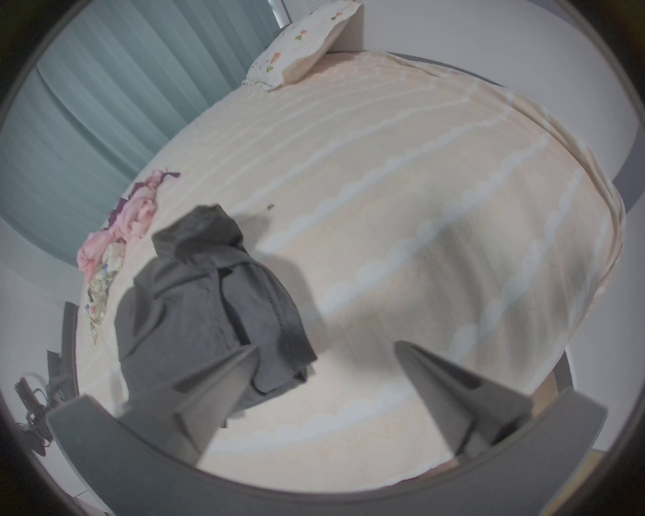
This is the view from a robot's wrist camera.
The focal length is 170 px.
depth of point [413, 223]: 13.0 cm
point [387, 242] depth from viewpoint: 13.1 cm
point [191, 151] farther than point [185, 205] by: 13.0 cm
point [344, 111] z distance from camera: 22.8 cm
point [242, 327] camera distance: 13.0 cm
point [336, 211] distance to camera: 15.7 cm
distance from point [344, 111] to point [413, 223]: 23.3 cm
